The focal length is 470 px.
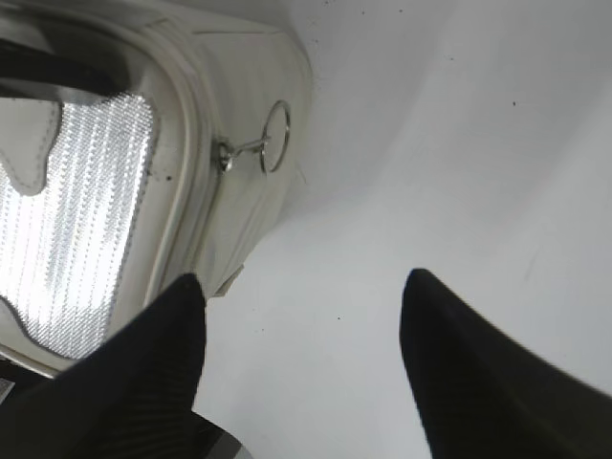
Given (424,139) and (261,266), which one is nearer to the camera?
(424,139)

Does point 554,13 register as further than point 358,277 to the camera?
No

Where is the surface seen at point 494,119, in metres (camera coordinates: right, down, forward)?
(0.096, -0.048, 0.242)

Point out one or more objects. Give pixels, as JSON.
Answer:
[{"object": "bag", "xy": [247, 115]}]

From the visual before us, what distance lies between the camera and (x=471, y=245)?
264 mm

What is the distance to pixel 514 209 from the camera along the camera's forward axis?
0.25 m

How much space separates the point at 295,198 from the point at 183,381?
0.19 m

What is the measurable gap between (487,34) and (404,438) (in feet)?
0.83

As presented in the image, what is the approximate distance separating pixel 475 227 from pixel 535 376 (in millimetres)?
197

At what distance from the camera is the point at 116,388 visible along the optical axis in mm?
72

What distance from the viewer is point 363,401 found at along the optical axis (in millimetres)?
314

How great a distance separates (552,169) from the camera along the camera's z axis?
242 mm

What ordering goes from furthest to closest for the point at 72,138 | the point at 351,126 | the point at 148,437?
the point at 351,126 → the point at 72,138 → the point at 148,437

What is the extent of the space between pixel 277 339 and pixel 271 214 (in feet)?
0.31

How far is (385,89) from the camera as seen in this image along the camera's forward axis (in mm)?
253

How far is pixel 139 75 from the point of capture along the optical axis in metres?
0.13

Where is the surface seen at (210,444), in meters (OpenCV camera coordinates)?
(-0.075, 0.179, 0.365)

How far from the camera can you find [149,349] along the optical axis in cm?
8.4
